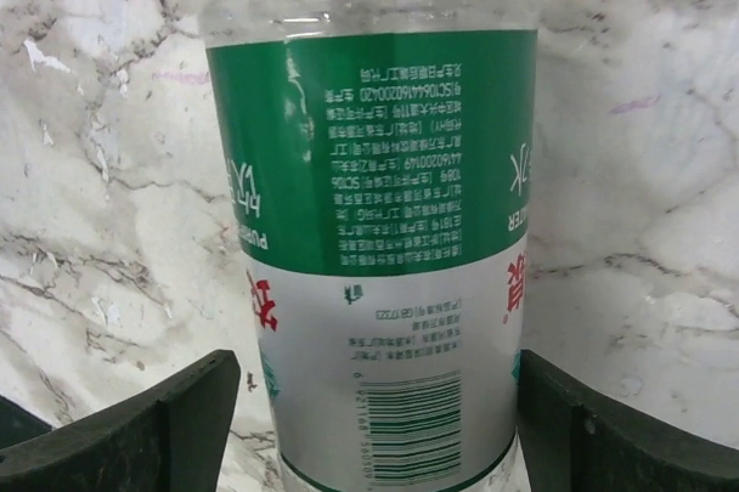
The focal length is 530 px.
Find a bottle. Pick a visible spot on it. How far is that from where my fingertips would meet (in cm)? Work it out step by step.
Where the fingertips would meet: at (369, 360), depth: about 14.9 cm
Bottle: at (373, 91), depth: about 7.8 cm
Ahead = object depth - fingertip depth = 7.8 - 14.9 = -7.1 cm
Right of the fingertips: about 0.4 cm
Down from the fingertips: about -4.9 cm
Straight-line distance = sqrt(ahead^2 + right^2 + down^2) = sqrt((-7.1)^2 + 0.4^2 + (-4.9)^2) = 8.6 cm
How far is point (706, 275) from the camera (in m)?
0.132
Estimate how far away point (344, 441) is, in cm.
10.4
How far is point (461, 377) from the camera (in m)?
0.100
